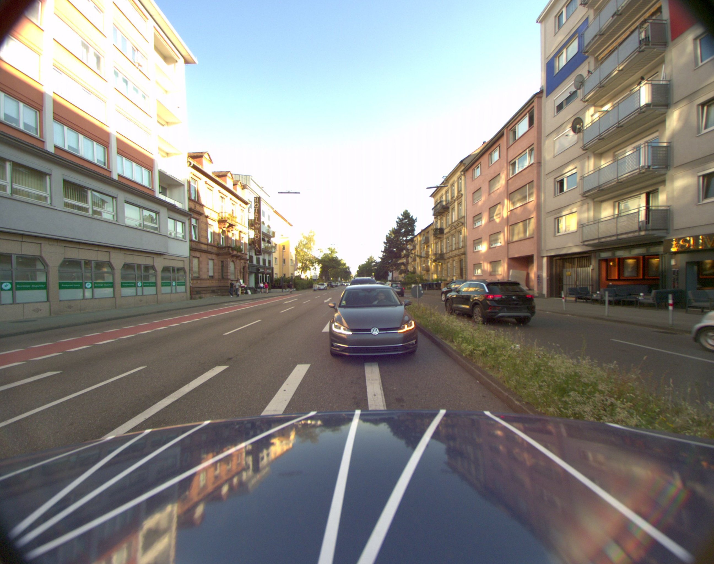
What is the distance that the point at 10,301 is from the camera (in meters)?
11.3

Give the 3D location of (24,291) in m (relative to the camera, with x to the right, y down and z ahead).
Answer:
(-15.65, 0.32, 11.73)

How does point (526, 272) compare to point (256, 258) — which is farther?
point (256, 258)

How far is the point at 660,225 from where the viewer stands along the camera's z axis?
1140 centimetres

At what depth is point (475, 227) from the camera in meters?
30.3

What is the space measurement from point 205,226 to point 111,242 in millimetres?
11075

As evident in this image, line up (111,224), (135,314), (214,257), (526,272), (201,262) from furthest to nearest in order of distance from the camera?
(214,257) > (201,262) > (526,272) > (111,224) > (135,314)

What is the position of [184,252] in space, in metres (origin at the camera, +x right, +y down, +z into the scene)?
(-15.67, -2.92, 22.64)

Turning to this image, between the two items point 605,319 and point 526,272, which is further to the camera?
point 526,272

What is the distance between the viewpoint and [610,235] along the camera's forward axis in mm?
13099

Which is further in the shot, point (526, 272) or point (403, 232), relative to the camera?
point (403, 232)

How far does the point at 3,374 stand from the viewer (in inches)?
205

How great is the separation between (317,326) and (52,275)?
14486 mm

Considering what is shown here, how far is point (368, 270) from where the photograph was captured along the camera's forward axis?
230 feet

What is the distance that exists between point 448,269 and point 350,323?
1483 inches

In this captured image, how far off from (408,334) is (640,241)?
49.8 ft

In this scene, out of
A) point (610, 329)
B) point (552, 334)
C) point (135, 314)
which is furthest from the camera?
point (135, 314)

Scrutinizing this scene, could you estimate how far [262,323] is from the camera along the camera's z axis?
418 inches

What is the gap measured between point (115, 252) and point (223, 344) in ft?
50.1

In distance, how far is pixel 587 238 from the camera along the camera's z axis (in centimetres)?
1450

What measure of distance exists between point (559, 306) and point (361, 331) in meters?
15.6

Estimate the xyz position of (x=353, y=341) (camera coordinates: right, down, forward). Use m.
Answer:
(-0.10, 1.02, 4.54)

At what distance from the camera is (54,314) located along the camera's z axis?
1283 centimetres
